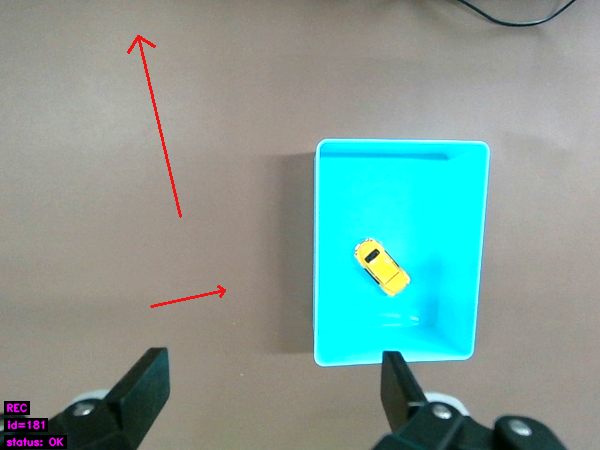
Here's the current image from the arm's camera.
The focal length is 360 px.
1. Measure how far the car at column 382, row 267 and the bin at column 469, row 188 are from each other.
about 7.0 inches
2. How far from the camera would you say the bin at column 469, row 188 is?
about 21.4 inches
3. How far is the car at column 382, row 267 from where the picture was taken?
about 22.8 inches
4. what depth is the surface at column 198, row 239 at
about 22.9 inches
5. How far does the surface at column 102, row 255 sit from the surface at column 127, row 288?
about 2.6 inches
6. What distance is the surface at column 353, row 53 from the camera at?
about 22.1 inches
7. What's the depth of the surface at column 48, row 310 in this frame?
about 22.8 inches
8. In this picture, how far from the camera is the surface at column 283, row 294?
about 24.0 inches
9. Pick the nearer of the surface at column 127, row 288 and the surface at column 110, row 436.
the surface at column 110, row 436
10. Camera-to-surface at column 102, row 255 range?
about 22.6 inches
